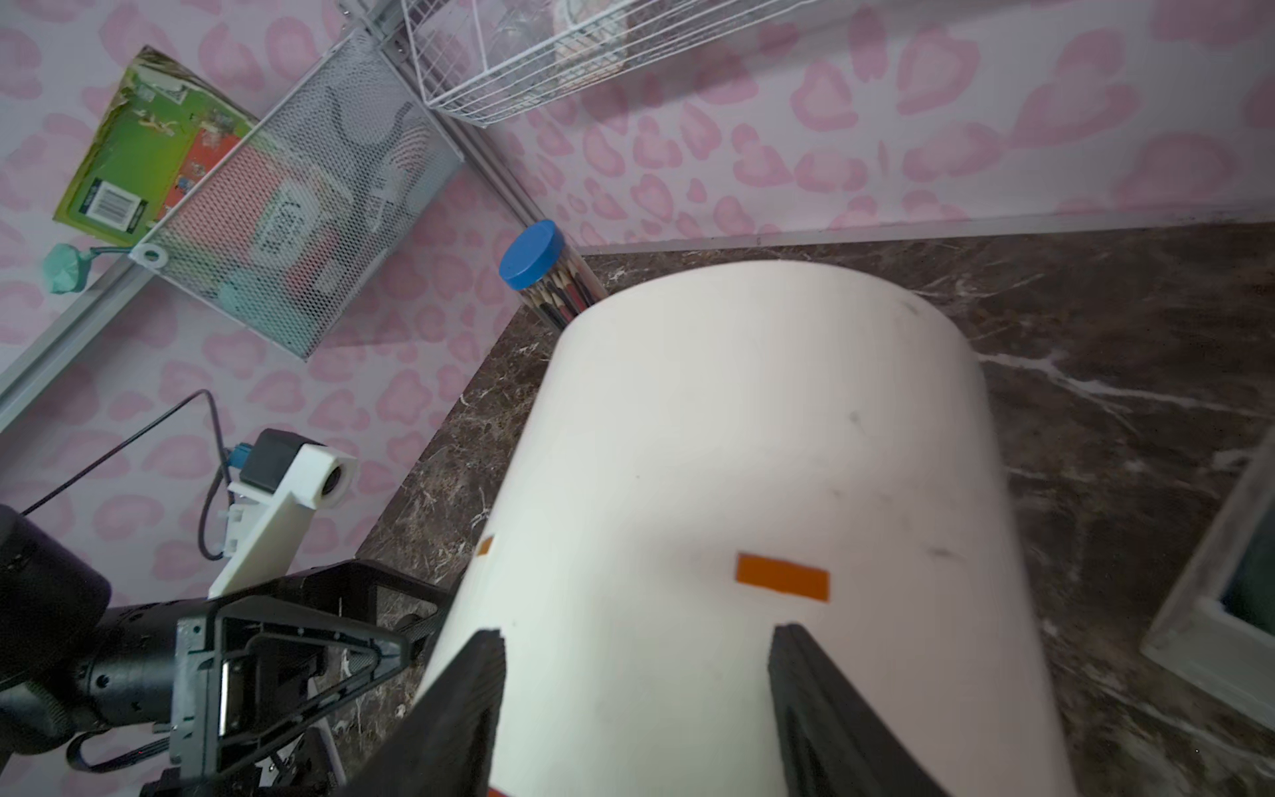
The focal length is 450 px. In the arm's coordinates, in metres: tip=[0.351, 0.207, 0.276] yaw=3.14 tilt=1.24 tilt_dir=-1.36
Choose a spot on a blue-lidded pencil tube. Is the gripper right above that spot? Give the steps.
Blue-lidded pencil tube: pixel (551, 277)
Spot straight below the gripper: (673, 672)
Offset right in the image ≈ -0.134 m
Offset up in the image ≈ 0.317 m
Image right, in the arm's axes = (cos(yaw), sin(yaw)) = (cos(3.14), sin(3.14)) = (-1.000, 0.002)
Image up, in the arm's axes = (-sin(yaw), cos(yaw)) = (-0.002, -1.000)
Move = offset right × image right + offset up × image up = -0.134 × (-1.000, 0.002) + 0.317 × (-0.002, -1.000) = (0.133, -0.317) m
Goal = tip + move = (0.351, 0.207) + (0.133, -0.317) = (0.484, -0.110) m
Distance to move = √(0.133² + (-0.317)²) = 0.344 m
Lined up (within 0.02 m)? 0.344 ≥ 0.02, so no
